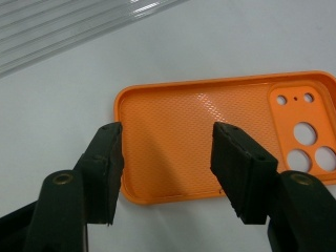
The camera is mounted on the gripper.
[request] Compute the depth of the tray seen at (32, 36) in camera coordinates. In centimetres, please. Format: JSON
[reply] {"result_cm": 15.9}
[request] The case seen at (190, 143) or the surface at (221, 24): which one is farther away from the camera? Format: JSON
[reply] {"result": "surface at (221, 24)"}
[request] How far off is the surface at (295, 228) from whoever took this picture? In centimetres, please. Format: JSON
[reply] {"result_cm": 5.7}
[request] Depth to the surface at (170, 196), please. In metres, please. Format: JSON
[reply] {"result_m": 0.142}
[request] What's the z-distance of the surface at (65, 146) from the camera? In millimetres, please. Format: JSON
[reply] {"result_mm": 143}
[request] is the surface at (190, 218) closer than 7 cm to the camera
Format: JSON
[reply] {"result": false}
